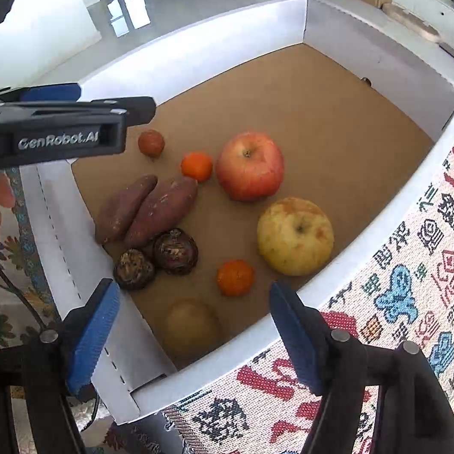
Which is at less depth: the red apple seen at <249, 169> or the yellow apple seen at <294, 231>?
yellow apple
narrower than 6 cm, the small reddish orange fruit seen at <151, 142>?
yes
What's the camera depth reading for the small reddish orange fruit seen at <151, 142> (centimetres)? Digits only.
28.6
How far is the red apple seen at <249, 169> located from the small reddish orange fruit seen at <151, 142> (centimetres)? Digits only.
12.5
